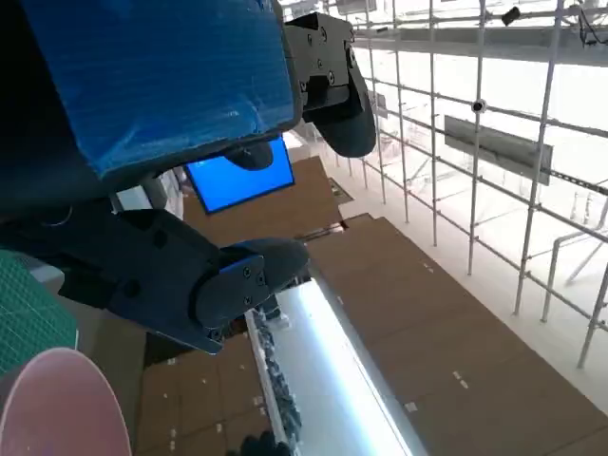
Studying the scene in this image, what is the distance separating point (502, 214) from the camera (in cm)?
325.0

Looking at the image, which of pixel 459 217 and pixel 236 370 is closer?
pixel 236 370

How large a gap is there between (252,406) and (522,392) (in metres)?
1.70

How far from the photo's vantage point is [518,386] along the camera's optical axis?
2.17 metres

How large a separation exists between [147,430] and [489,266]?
3.06m

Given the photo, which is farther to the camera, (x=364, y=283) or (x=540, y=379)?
(x=364, y=283)

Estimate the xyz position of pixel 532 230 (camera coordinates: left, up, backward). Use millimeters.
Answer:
(-1894, 0, -3048)

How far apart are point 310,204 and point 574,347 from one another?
2.16 metres

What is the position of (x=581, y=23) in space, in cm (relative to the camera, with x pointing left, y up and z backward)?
(-159.8, 118.7, -211.8)

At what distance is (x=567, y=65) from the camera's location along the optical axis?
2.40m

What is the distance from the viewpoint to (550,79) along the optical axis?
2.47 meters

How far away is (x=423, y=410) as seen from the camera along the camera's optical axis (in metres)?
2.13

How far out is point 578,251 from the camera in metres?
2.73

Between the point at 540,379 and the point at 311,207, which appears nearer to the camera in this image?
the point at 540,379

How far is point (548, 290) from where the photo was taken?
111.72 inches

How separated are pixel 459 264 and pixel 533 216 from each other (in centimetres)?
78.3

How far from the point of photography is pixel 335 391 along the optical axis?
2446mm

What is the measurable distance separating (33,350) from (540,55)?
120.82 inches

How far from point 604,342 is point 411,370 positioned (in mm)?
1414

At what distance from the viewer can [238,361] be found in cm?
283.2

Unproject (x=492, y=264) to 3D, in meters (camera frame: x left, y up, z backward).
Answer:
(-1.719, -0.310, -3.357)
